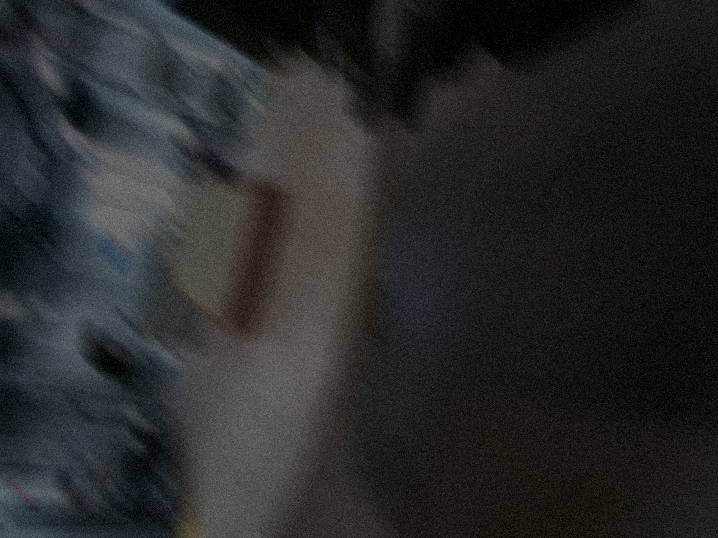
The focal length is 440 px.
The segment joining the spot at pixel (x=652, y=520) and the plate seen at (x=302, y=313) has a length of 16.5 centimetres.
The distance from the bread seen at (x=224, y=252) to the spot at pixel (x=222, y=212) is 3.4 centimetres.
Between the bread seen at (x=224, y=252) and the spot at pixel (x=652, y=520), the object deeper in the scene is the bread seen at (x=224, y=252).
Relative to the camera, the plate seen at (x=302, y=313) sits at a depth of 23.1 centimetres.
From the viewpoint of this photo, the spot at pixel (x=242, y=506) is 22.0 centimetres away.
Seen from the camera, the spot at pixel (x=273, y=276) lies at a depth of 27.6 centimetres.
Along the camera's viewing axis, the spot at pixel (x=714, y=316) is 14.2 centimetres out.
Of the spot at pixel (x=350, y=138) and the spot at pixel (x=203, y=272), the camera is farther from the spot at pixel (x=203, y=272).
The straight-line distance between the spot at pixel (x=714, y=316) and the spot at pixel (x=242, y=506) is 21.9 centimetres.
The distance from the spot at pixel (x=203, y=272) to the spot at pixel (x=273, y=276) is 7.9 centimetres.
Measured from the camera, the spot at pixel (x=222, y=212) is 31.8 centimetres away.
